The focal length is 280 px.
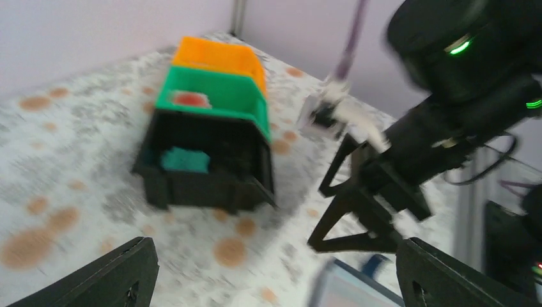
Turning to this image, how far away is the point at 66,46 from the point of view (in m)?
0.478

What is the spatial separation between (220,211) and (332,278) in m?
0.171

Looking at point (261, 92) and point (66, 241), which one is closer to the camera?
point (66, 241)

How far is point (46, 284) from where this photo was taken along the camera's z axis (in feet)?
0.913

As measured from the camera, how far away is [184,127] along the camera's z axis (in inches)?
15.89

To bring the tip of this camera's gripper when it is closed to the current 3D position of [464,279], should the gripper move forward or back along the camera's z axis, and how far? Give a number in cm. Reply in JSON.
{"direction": "back", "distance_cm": 3.3}

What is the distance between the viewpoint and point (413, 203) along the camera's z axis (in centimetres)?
20.8

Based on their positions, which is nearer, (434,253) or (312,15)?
(434,253)

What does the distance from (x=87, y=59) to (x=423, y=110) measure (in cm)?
57.7

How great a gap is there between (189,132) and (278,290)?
248 mm

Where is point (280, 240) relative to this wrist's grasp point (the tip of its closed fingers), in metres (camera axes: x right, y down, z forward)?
(0.010, 0.083, 0.275)

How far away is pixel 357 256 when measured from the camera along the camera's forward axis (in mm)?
378

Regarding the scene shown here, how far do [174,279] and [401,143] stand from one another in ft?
0.902

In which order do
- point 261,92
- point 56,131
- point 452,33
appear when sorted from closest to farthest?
point 452,33, point 56,131, point 261,92

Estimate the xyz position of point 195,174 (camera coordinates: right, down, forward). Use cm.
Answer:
(-8.8, 2.5, 31.5)

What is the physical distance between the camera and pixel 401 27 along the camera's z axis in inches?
6.93

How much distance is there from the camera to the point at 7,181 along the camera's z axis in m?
0.346

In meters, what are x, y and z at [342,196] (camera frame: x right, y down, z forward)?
(0.053, 0.033, 0.208)

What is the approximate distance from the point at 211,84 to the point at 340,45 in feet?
1.274

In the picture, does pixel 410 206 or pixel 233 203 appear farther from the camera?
pixel 233 203

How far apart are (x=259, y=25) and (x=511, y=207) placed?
2.408 feet

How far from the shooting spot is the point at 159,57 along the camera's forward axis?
0.625 metres

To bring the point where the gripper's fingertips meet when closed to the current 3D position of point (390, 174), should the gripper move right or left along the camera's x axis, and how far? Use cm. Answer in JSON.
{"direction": "right", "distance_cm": 8.7}

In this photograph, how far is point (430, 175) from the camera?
8.71 inches

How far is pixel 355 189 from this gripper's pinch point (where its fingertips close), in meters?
0.120

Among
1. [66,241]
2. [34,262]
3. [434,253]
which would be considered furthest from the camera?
[66,241]

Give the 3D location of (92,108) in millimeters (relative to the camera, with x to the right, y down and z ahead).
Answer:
(-305, -75, 467)
